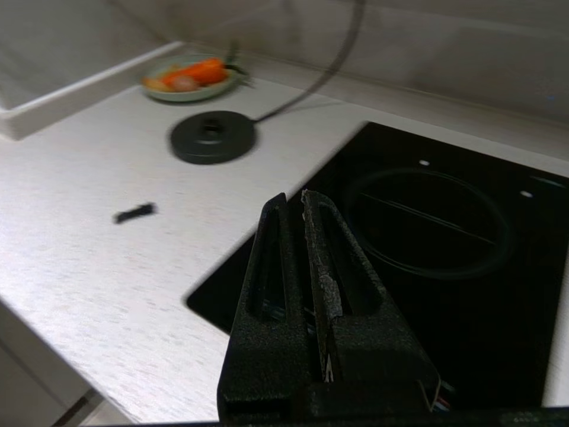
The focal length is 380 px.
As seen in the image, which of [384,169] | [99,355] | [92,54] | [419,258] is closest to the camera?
[99,355]

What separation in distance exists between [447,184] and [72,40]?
0.620 m

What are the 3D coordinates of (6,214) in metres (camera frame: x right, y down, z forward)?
(-0.348, 0.001, 0.462)

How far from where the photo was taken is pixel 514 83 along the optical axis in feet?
1.825

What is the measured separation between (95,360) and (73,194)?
0.251 metres

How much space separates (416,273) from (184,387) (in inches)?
9.56

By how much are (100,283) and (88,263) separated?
3.6 cm

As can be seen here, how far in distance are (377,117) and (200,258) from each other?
0.386 m

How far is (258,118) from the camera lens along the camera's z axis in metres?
0.630

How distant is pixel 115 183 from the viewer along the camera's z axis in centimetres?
50.6

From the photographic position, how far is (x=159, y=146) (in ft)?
1.885

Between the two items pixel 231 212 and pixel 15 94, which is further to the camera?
pixel 15 94

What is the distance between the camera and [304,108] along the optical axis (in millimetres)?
658

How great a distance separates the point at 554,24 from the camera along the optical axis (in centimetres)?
49.9

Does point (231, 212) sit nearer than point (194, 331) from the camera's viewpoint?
No

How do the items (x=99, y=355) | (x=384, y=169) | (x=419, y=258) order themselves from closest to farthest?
(x=99, y=355)
(x=419, y=258)
(x=384, y=169)

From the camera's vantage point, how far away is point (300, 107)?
66.6cm

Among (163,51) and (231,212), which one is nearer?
(231,212)

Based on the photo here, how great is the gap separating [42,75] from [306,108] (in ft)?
1.414

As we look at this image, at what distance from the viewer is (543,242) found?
1.358 feet

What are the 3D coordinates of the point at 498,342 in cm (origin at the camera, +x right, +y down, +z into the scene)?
(18.4, 11.2, 33.5)

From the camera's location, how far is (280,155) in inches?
21.71

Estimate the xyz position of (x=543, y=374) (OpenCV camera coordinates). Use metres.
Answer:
(0.210, 0.131, 0.316)
